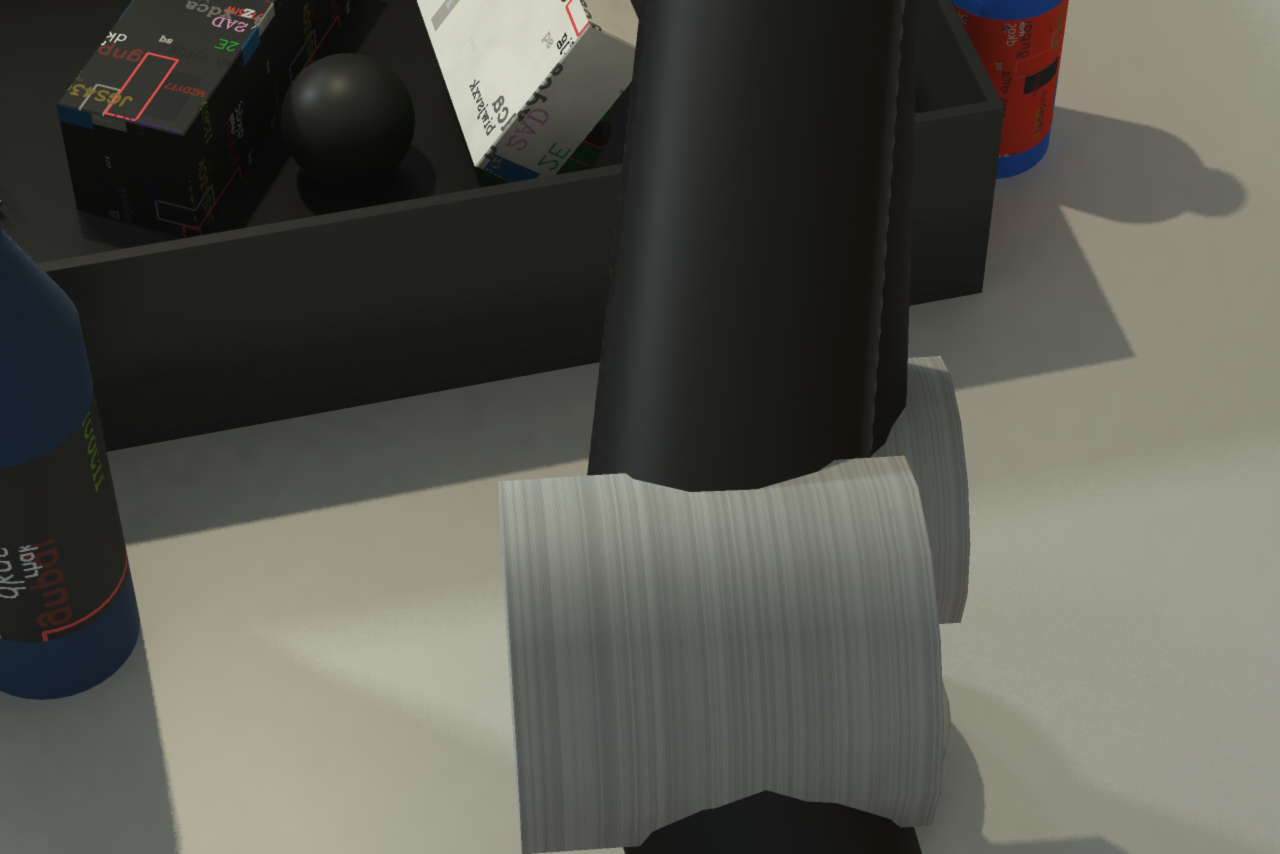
- the point at x=257, y=730 / the point at x=378, y=666 distance (feet): 0.2
- depth reading for the point at x=378, y=666 (feet): 4.2
- the point at x=70, y=155 depth from viewpoint (feet): 4.7
